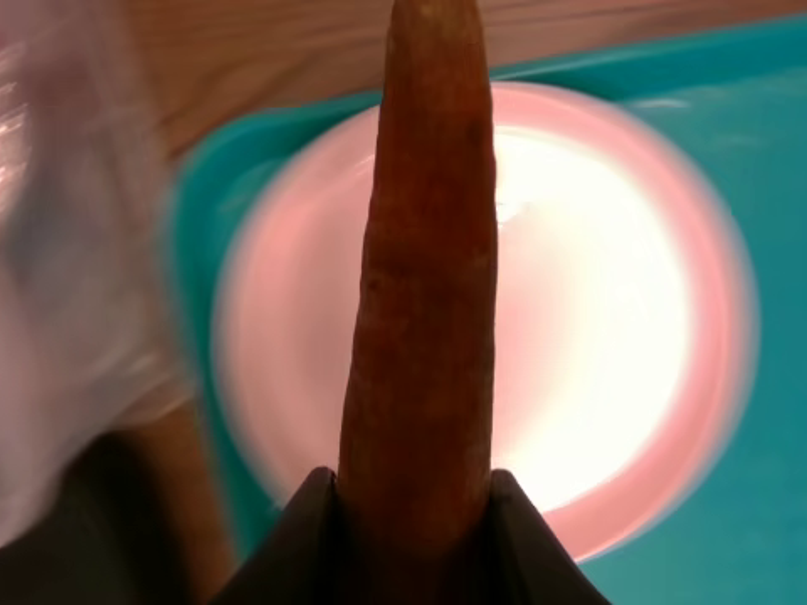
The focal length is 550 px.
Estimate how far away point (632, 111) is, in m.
0.198
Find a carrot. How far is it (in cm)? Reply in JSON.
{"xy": [414, 464], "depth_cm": 7.4}
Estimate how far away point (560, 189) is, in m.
0.200
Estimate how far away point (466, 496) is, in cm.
7.5
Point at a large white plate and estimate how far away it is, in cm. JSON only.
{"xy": [622, 326], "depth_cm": 21.1}
